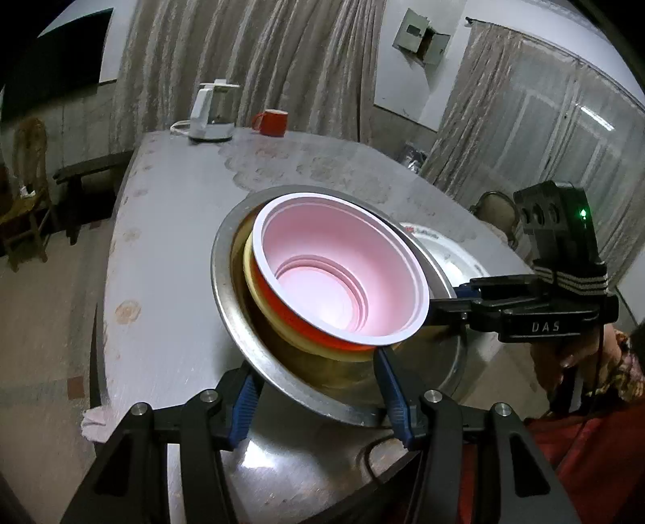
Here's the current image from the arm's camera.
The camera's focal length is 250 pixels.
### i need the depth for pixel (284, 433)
0.148 m

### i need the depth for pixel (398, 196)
0.572 m

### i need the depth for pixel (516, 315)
0.110 m

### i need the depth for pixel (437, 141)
2.219 m

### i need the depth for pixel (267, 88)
1.433 m

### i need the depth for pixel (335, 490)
0.124 m

